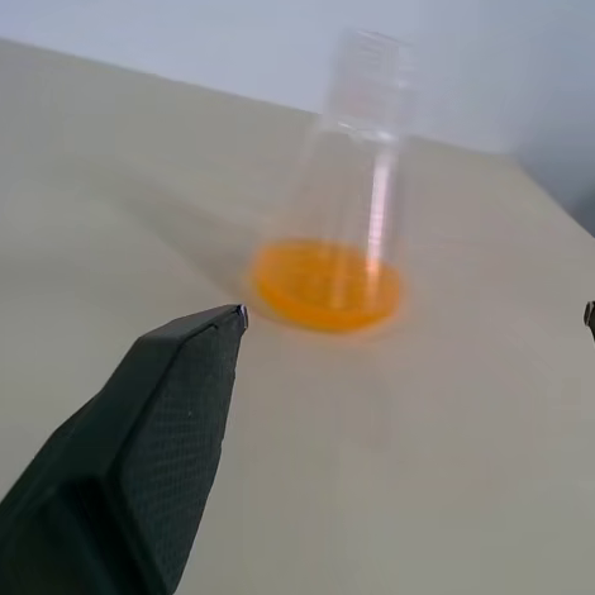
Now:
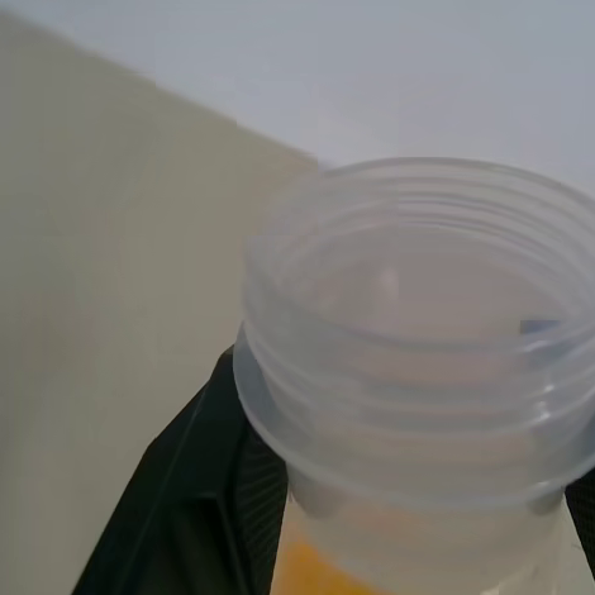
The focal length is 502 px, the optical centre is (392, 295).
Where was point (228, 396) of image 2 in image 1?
on the gripper
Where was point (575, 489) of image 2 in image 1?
on the gripper
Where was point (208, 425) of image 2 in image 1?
on the gripper
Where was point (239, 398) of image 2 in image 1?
on the gripper
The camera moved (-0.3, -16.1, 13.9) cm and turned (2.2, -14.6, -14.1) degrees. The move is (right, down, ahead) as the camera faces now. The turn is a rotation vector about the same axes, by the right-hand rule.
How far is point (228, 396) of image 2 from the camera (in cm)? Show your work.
Same point in image 1: it moves with the camera, so can't triangulate
Depth by eye ≈ 6.8 cm
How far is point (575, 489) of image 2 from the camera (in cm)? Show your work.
Same point in image 1: it moves with the camera, so can't triangulate
Depth by eye ≈ 7.6 cm
